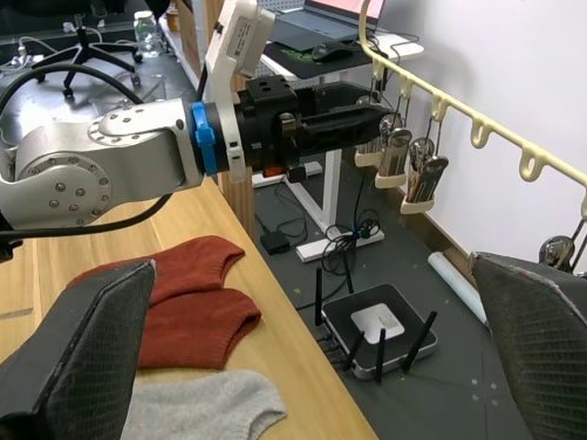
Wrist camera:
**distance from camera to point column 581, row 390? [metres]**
0.071

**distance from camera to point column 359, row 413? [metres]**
0.399

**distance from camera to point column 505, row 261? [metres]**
0.098

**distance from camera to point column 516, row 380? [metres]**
0.090

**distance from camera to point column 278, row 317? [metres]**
0.475

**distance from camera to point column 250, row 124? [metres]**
0.288

